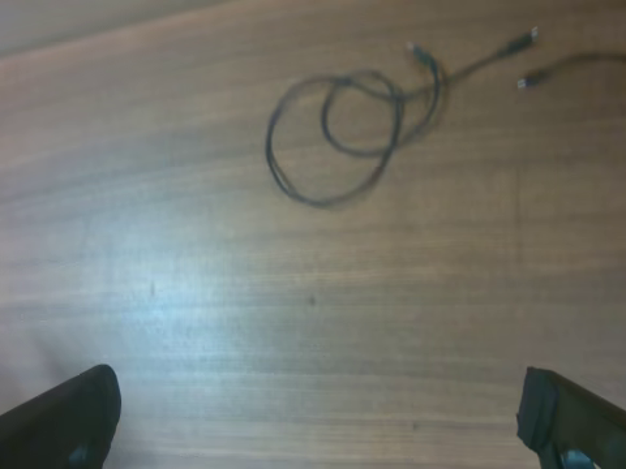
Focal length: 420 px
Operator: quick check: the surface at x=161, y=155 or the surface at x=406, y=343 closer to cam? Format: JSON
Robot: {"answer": "surface at x=406, y=343"}
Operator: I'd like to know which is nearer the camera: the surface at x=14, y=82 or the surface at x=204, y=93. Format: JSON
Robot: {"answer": "surface at x=204, y=93"}
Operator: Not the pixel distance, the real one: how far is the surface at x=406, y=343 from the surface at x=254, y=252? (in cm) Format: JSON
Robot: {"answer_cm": 17.8}
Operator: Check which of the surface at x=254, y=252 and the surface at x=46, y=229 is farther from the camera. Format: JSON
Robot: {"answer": "surface at x=46, y=229"}
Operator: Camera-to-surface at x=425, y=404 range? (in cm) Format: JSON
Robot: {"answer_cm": 36.1}
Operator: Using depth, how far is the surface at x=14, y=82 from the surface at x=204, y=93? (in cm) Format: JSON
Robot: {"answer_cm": 32.5}
